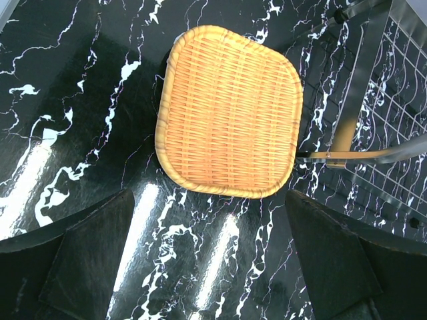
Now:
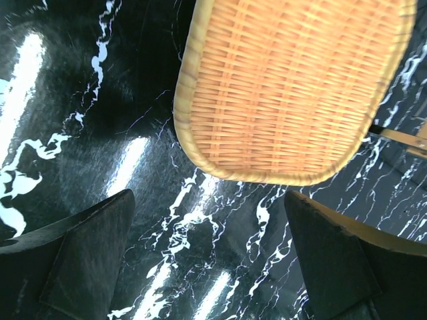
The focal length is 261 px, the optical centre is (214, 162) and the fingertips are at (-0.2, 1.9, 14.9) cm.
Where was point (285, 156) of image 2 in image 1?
[238, 175]
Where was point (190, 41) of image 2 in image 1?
[162, 102]
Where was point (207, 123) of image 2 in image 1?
[177, 151]
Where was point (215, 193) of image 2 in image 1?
[191, 209]
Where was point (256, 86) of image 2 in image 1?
[208, 129]
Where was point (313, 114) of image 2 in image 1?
[253, 146]
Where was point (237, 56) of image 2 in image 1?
[193, 111]
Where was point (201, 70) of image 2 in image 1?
[170, 118]
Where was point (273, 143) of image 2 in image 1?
[227, 166]
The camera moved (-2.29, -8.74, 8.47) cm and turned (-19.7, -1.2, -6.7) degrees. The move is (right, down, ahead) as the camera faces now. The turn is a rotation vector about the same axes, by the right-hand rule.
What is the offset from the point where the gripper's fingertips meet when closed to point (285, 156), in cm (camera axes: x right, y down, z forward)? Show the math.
In image 1: (238, 175)
Lens distortion: small
Without the rotation = (238, 175) rotated by (19.7, 1.2, 6.7) degrees = (248, 86)
Shift in y = 86 - 156 = -70 px
Pixels from centre = 86 - 162 = -76 px
Depth = (focal length * move down - pixels from centre * move ahead) / shift = (261 * (-8.74) - (-76) * 8.47) / (-70) = (-2281.14 - (-643.72)) / (-70) = -1637.42 / (-70) = 23.4 cm
Right of the camera = (x - centre x) * depth / focal length = (285 - 214) * 23.4 / 261 = 6.4 cm
Down from the camera = (y - centre y) * depth / focal length = (156 - 162) * 23.4 / 261 = -0.5 cm
From the fingertips = (right, down, depth) - fingertips = (6.4, -0.5, 23.4) - (-0.2, 1.9, 14.9) = (6.6, -2.4, 8.5) cm
Is that point where the fingertips would close? no
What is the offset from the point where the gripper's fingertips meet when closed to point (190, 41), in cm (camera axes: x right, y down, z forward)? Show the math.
In image 1: (162, 102)
Lens distortion: small
Without the rotation = (162, 102) rotated by (19.7, 1.2, 6.7) degrees = (174, -11)
Shift in y = -11 - 41 = -52 px
Pixels from centre = -11 - 162 = -173 px
Depth = (focal length * move down - pixels from centre * move ahead) / shift = (261 * (-8.74) - (-173) * 8.47) / (-52) = (-2281.14 - (-1465.31)) / (-52) = -815.83 / (-52) = 15.7 cm
Right of the camera = (x - centre x) * depth / focal length = (190 - 214) * 15.7 / 261 = -1.4 cm
Down from the camera = (y - centre y) * depth / focal length = (41 - 162) * 15.7 / 261 = -7.3 cm
From the fingertips = (right, down, depth) - fingertips = (-1.4, -7.3, 15.7) - (-0.2, 1.9, 14.9) = (-1.2, -9.2, 0.8) cm
Is that point where the fingertips would close? no
